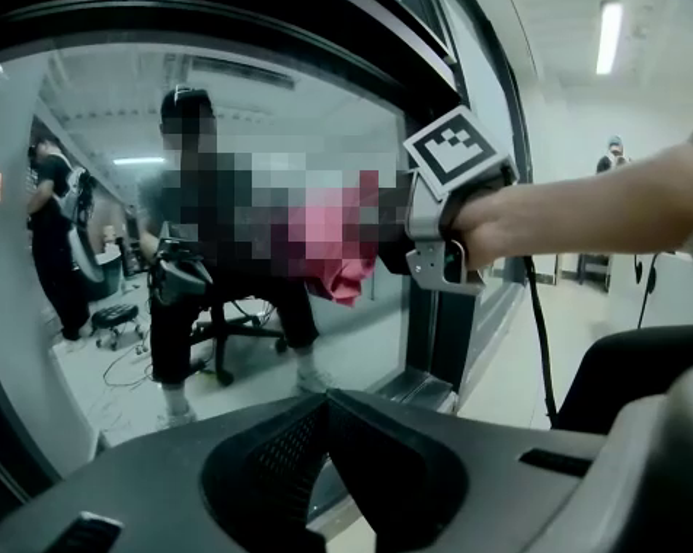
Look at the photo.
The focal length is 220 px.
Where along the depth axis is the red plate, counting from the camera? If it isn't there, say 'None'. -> None
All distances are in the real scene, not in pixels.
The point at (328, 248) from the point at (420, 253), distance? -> 0.099 meters.
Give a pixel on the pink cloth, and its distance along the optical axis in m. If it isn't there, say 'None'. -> (338, 233), 0.242 meters
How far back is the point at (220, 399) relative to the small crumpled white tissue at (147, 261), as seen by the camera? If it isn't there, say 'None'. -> None
